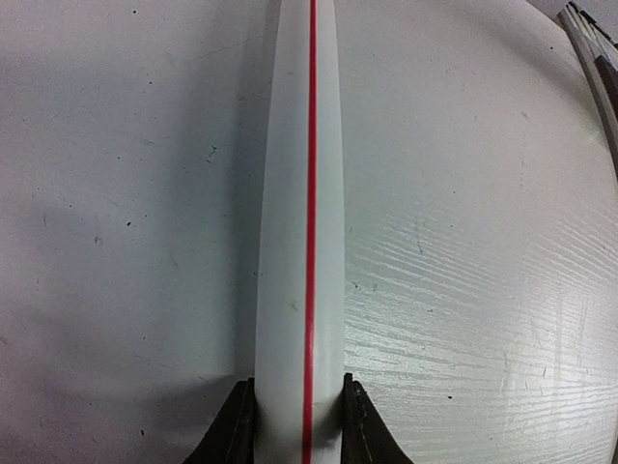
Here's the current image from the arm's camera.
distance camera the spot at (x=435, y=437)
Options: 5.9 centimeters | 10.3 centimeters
10.3 centimeters
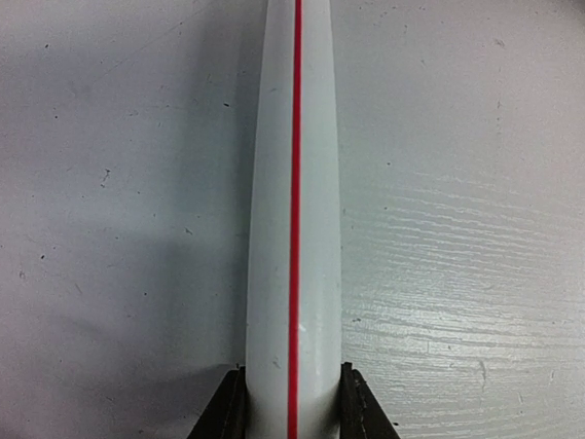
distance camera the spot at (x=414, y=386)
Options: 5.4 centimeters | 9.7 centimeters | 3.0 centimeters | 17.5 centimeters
9.7 centimeters
